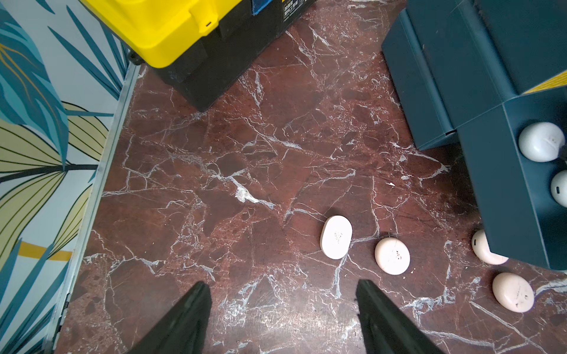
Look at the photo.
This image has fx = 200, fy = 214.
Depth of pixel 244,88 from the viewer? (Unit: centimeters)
36.3 cm.
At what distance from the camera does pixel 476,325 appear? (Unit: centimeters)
29.5 cm.
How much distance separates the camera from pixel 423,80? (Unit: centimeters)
29.8 cm.
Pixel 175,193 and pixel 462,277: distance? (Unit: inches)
18.5 in.
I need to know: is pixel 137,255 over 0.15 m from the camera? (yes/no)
Yes.
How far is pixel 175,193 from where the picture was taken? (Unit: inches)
12.6 in.
